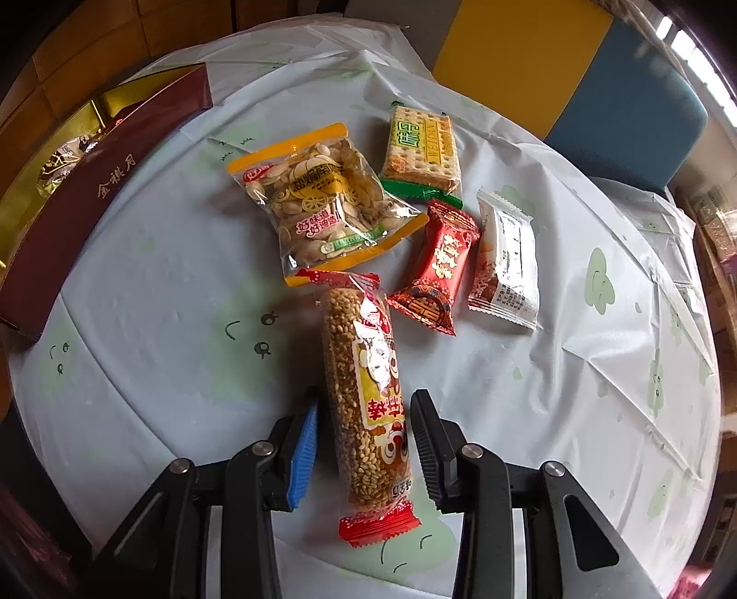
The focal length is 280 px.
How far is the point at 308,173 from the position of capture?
13.6cm

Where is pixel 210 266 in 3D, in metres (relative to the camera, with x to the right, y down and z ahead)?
(-0.083, -0.030, 0.133)

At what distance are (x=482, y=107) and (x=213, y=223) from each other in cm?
30.8

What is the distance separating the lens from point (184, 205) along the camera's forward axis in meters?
0.143

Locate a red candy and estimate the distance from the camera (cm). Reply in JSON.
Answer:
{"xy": [438, 267], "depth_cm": 13.5}

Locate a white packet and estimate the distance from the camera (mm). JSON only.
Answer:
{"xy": [506, 262], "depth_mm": 147}

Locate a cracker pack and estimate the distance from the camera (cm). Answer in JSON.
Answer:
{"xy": [422, 147], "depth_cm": 14.6}

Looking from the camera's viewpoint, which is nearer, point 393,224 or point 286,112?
point 393,224

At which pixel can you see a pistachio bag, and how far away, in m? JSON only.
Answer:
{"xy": [322, 202], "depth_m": 0.132}

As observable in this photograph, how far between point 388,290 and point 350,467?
0.287ft

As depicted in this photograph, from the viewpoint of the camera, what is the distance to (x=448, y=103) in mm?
223

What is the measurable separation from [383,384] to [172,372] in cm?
10.1

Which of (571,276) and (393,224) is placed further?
(571,276)

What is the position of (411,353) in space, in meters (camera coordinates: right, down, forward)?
(0.022, 0.015, 0.135)

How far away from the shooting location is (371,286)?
118mm

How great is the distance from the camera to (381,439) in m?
0.096

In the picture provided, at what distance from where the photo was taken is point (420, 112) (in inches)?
6.17

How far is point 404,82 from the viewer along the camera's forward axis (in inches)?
9.05

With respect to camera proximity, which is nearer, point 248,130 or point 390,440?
point 390,440

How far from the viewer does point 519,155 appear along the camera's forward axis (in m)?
0.202

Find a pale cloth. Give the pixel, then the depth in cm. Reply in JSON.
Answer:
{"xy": [161, 276], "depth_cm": 12.7}

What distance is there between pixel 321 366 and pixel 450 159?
0.138m

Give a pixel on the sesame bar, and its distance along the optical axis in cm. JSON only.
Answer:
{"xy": [363, 401], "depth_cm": 9.8}
